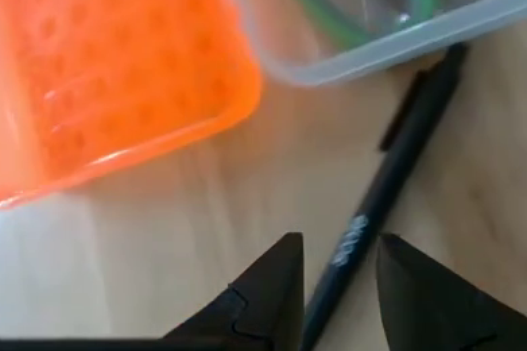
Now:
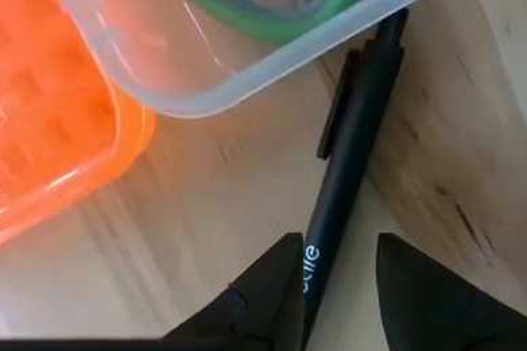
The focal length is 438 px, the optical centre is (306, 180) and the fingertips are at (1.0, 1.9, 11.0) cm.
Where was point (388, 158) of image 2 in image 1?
[435, 160]
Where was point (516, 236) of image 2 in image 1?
out of view
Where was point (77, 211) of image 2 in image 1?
[178, 162]
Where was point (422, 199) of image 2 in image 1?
[457, 199]
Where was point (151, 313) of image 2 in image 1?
[217, 263]
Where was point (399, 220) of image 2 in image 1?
[435, 213]
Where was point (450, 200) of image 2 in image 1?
[481, 204]
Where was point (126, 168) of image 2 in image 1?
[229, 129]
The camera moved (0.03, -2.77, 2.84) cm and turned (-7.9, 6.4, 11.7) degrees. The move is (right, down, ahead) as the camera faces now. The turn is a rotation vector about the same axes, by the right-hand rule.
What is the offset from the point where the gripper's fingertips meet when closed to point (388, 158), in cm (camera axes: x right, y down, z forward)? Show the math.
In image 1: (435, 160)
Lens distortion: small
Corrected for the turn = (435, 160) rotated by (7.9, -6.4, -11.7) degrees = (373, 80)
Parallax in y = 80 - 158 = -78 px
Pixels from centre = 80 - 180 = -100 px
Depth = (focal length · move down - pixels from centre · move ahead) / parallax = (438 · (-2.77) - (-100) · 2.84) / (-78) = (-1213.26 - (-284)) / (-78) = -929.26 / (-78) = 11.9 cm
Right of the camera = (x - centre x) · depth / focal length = (388 - 306) · 11.9 / 438 = 2.2 cm
Down from the camera = (y - centre y) · depth / focal length = (158 - 180) · 11.9 / 438 = -0.6 cm
From the fingertips = (right, down, depth) - fingertips = (2.2, -0.6, 11.9) - (1.0, 1.9, 11.0) = (1.2, -2.5, 0.9) cm
Between the fingers? no
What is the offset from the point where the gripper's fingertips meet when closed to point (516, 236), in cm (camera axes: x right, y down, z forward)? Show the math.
In image 1: out of view, so can't triangulate
Depth ≈ 11.6 cm
Right of the camera = (x - centre x) · depth / focal length = (516 - 306) · 11.6 / 438 = 5.6 cm
Down from the camera = (y - centre y) · depth / focal length = (236 - 180) · 11.6 / 438 = 1.5 cm
From the fingertips = (right, down, depth) - fingertips = (5.6, 1.5, 11.6) - (1.0, 1.9, 11.0) = (4.6, -0.4, 0.6) cm
Between the fingers? maybe
